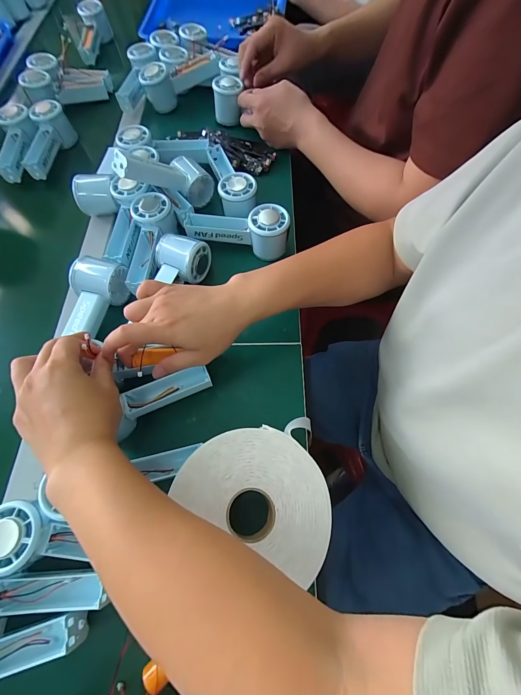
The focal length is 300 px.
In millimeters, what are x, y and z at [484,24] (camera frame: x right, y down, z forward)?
(192, -278, 257)

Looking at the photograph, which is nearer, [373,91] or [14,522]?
[14,522]

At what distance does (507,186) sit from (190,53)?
707 millimetres

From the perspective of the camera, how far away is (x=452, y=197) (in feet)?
0.91

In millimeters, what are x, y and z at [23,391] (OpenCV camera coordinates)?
(-205, 38, 259)

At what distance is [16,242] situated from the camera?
3.323 ft

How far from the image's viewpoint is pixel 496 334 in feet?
0.70

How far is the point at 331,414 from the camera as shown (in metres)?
0.55

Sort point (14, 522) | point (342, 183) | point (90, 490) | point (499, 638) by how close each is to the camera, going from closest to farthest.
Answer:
1. point (499, 638)
2. point (90, 490)
3. point (14, 522)
4. point (342, 183)

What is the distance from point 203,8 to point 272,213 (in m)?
0.79

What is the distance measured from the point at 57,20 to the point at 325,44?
0.77 metres

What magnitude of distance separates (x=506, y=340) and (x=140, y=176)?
452 millimetres

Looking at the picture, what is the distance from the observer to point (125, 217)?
0.46 metres

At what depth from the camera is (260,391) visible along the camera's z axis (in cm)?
39.2

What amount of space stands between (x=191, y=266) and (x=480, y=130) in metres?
0.34

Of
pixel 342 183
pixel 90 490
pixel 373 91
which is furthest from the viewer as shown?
pixel 373 91

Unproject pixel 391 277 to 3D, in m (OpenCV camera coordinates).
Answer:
(0.162, -0.086, 0.370)

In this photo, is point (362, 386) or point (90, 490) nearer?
point (90, 490)

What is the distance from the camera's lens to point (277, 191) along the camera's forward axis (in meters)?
0.53

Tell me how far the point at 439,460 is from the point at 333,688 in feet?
0.61

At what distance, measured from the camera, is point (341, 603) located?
15.85 inches

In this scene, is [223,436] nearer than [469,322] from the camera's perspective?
No

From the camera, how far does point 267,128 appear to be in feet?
1.67
